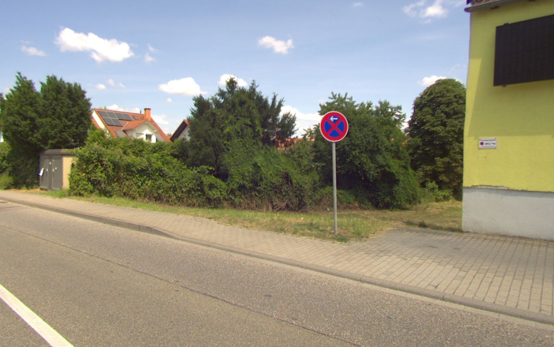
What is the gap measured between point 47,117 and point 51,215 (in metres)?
10.2

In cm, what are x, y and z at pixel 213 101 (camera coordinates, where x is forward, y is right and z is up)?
(2155, -399, 439)

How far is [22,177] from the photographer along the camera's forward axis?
20.4 m

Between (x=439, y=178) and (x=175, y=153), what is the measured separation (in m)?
26.6

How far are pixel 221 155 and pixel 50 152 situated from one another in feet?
29.9

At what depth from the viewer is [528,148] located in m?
6.71

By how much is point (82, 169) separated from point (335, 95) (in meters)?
22.8

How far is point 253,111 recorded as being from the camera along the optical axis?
69.1 feet

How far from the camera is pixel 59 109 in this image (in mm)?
18400

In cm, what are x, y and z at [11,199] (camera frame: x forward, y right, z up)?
(1488, -1185, -114)

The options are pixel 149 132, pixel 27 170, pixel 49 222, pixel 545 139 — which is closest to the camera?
pixel 545 139

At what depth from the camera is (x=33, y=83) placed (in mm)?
18810

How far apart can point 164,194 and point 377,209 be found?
17.1m

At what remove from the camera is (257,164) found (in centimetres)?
2042

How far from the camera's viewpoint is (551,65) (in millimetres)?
6296

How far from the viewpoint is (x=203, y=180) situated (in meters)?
18.2

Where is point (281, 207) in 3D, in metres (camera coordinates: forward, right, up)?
(21.37, 0.26, -1.99)

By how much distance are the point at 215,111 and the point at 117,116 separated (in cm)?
2834

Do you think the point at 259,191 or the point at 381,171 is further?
the point at 381,171

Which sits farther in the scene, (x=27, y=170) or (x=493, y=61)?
(x=27, y=170)

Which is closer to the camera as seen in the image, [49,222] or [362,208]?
[49,222]

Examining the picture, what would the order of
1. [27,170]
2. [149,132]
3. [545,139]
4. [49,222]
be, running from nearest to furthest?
1. [545,139]
2. [49,222]
3. [27,170]
4. [149,132]

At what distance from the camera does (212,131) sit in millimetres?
19972
